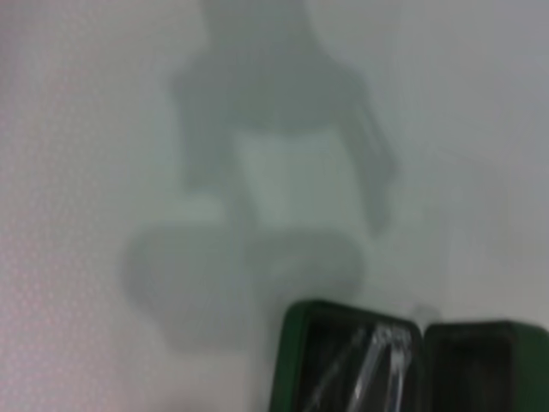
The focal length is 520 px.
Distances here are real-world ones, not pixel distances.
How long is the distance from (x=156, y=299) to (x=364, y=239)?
10.7 cm

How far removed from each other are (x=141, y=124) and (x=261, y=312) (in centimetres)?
9.4

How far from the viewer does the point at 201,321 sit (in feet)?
0.701

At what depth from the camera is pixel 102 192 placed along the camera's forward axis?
0.200 meters

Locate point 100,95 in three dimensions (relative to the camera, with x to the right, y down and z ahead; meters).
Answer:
(-0.070, -0.044, 0.205)

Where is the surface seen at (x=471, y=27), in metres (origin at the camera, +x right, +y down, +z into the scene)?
(0.122, -0.114, 0.334)

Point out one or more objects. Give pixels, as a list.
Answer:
- fully transparent wraparound safety glasses (370, 364)

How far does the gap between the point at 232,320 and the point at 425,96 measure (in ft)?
0.563

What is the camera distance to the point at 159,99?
0.217 meters

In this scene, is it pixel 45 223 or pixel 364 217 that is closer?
pixel 45 223

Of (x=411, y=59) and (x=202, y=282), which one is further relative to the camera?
(x=411, y=59)

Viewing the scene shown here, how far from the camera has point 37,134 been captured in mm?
191

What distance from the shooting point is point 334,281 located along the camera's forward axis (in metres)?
0.247

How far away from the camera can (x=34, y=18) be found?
0.644 ft

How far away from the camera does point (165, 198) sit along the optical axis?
212 mm

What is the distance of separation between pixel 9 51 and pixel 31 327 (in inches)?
3.92

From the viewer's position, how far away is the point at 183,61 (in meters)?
0.225
